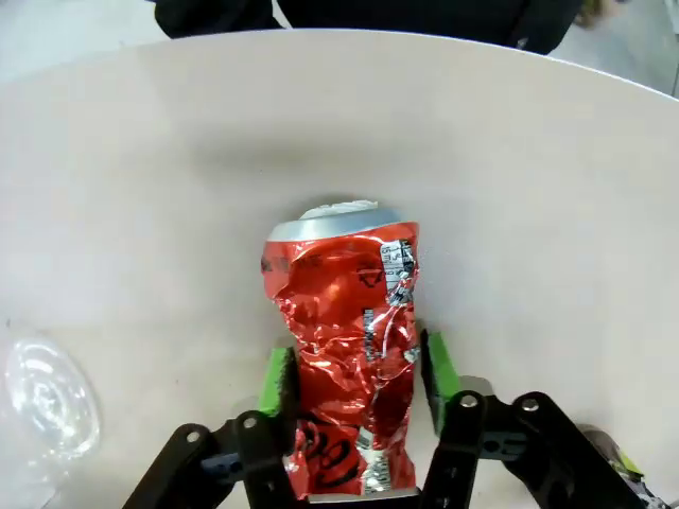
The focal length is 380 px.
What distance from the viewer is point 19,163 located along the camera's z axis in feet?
0.496

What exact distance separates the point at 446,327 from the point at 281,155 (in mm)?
100

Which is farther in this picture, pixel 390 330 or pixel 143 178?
pixel 143 178

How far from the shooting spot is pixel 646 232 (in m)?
0.157

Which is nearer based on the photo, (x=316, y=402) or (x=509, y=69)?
(x=316, y=402)

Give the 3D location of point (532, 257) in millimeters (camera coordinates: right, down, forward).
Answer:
(86, -1, 158)

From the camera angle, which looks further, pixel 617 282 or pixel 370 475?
pixel 617 282

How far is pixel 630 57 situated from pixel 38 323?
63.96 inches

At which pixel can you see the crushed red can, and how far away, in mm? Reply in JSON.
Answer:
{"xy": [343, 318], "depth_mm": 117}

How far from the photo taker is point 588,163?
15.5cm

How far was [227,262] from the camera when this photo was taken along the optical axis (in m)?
0.157

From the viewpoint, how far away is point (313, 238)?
114mm

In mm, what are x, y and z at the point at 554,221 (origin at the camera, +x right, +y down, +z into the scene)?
(98, -18, 157)

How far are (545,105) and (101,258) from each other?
22.0 cm

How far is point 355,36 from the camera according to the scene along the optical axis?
14.9 cm

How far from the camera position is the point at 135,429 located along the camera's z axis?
0.534ft

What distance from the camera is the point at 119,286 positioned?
6.18 inches

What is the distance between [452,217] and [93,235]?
0.534 feet
